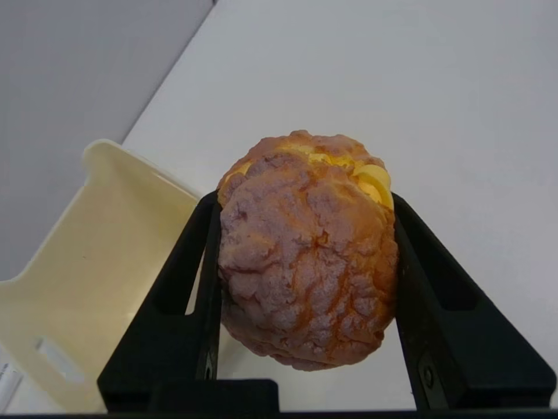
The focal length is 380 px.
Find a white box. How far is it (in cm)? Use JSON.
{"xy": [90, 273], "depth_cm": 24.9}
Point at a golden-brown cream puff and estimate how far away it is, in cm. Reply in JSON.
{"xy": [308, 247], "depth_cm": 9.6}
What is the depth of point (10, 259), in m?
0.33
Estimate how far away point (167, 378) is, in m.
0.07
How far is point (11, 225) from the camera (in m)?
0.32
